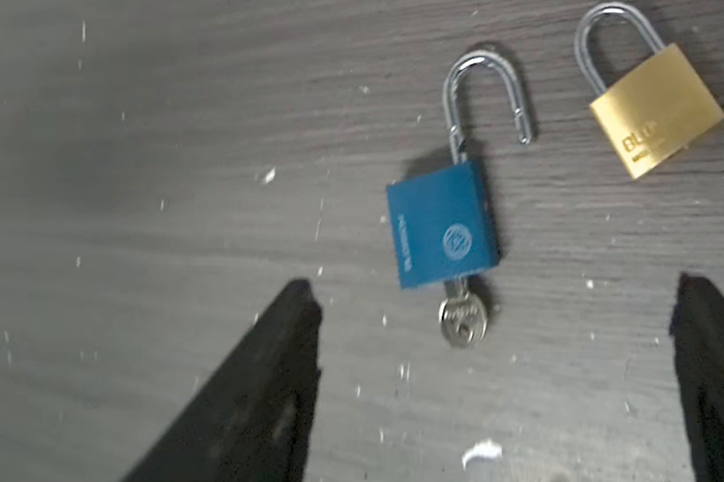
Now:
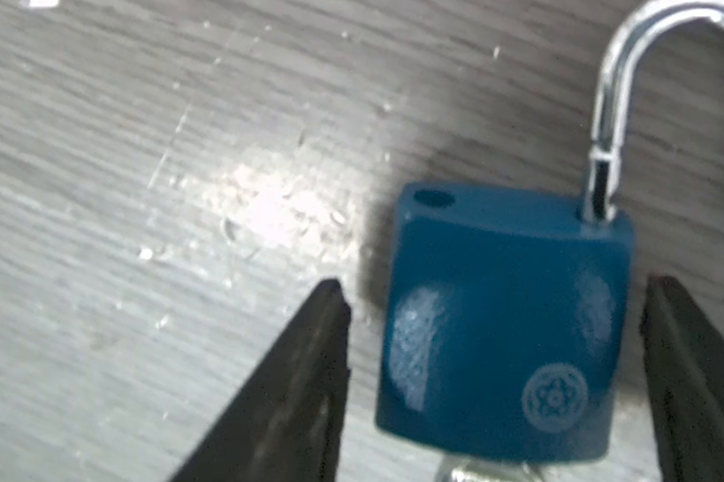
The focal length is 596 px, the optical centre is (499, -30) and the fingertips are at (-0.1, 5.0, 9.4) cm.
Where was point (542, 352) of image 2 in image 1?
[446, 223]
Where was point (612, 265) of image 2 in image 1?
[468, 175]
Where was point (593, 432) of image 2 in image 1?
[480, 253]
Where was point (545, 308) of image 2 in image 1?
[444, 203]
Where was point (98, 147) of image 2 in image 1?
[296, 230]
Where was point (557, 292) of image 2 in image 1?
[445, 193]
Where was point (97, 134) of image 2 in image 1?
[295, 224]
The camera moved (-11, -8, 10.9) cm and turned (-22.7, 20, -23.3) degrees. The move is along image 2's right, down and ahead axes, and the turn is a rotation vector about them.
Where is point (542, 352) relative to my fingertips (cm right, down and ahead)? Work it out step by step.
Same point in image 1: (446, 223)
Lens distortion: small
Corrected for the turn = (446, 223) rotated by (22.7, -20, 23.3) degrees = (181, -95)
Shift in y = -95 − 352 = -447 px
Pixels from centre = -95 − (-30) = -65 px
Depth = (focal length × move down − pixels from centre × move ahead) / shift = (596 × (-8) − (-65) × 10.9) / (-447) = (-4768 − (-708.5)) / (-447) = -4059.5 / (-447) = 9.1 cm
Right of the camera ≈ 0.7 cm
Down from the camera ≈ 5.5 cm
Offset = (right, down, depth) − fingertips = (0.7, 5.5, 9.1) − (-0.1, 5.0, 9.4) = (0.8, 0.5, -0.3) cm
Is that point where the fingertips would close? yes
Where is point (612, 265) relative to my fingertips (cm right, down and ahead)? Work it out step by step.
Same point in image 1: (468, 175)
Lens distortion: small
Corrected for the turn = (468, 175) rotated by (22.7, -20, 23.3) degrees = (220, -132)
Shift in y = -132 − 265 = -397 px
Pixels from centre = -132 − (-30) = -102 px
Depth = (focal length × move down − pixels from centre × move ahead) / shift = (596 × (-8) − (-102) × 10.9) / (-397) = (-4768 − (-1111.8)) / (-397) = -3656.2 / (-397) = 9.2 cm
Right of the camera ≈ 1.8 cm
Down from the camera ≈ 4.3 cm
Offset = (right, down, depth) − fingertips = (1.8, 4.3, 9.2) − (-0.1, 5.0, 9.4) = (1.9, -0.7, -0.2) cm
Is that point where the fingertips would close? yes
